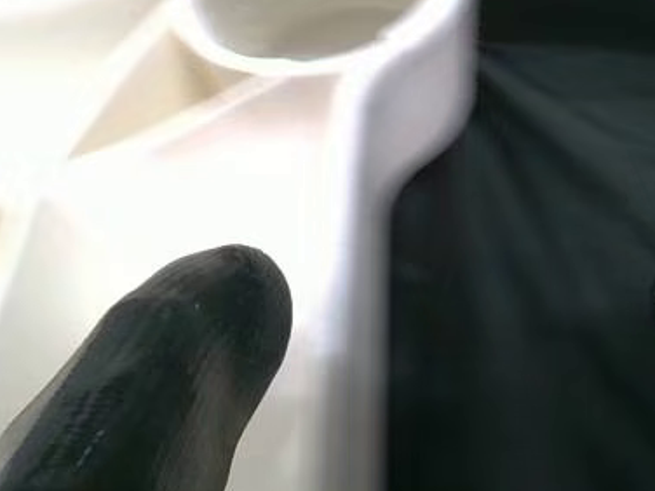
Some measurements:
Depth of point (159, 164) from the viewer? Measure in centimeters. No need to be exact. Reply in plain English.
Its depth is about 13 cm.
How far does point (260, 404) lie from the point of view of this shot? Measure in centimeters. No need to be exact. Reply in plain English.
The depth is 10 cm.
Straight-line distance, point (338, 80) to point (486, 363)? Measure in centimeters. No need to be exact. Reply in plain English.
Around 6 cm, point to point.
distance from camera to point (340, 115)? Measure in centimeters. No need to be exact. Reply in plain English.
I'd estimate 12 cm.
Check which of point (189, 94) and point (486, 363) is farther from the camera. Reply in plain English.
I think point (189, 94).
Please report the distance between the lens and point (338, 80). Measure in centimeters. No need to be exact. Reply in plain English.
Point (338, 80) sits about 13 cm away.
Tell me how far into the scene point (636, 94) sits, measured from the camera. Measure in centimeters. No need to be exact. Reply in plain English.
I'd estimate 14 cm.
